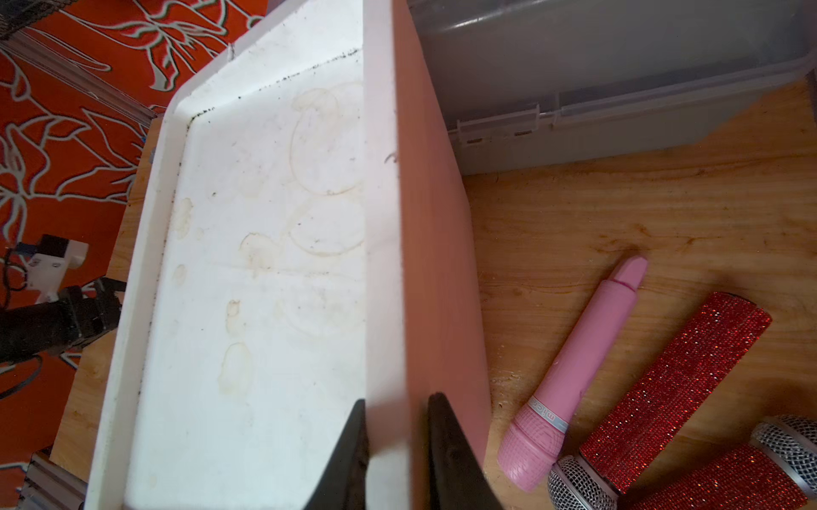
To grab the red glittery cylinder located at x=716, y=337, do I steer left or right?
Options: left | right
right
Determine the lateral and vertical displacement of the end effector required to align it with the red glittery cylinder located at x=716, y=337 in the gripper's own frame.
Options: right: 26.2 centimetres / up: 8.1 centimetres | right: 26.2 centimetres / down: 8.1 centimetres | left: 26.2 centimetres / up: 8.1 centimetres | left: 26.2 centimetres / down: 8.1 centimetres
right: 26.2 centimetres / down: 8.1 centimetres
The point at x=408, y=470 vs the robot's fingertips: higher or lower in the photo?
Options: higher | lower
lower
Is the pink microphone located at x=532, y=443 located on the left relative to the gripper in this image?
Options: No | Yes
No
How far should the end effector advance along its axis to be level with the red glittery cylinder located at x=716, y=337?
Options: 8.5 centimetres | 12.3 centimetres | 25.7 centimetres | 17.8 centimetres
12.3 centimetres
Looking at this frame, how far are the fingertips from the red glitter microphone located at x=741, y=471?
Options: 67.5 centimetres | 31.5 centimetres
31.5 centimetres
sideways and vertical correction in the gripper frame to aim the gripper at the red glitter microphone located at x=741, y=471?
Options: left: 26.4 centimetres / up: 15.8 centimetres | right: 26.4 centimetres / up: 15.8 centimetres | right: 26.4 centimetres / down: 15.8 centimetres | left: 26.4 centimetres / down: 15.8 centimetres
right: 26.4 centimetres / down: 15.8 centimetres
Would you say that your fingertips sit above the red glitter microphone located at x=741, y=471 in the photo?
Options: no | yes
yes
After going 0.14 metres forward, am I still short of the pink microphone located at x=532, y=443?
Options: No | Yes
No
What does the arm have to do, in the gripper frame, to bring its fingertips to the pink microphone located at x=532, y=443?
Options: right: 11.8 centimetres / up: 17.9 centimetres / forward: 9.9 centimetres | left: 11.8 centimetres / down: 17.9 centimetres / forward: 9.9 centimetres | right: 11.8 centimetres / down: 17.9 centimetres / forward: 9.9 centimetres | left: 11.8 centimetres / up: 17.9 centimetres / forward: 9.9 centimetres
right: 11.8 centimetres / down: 17.9 centimetres / forward: 9.9 centimetres
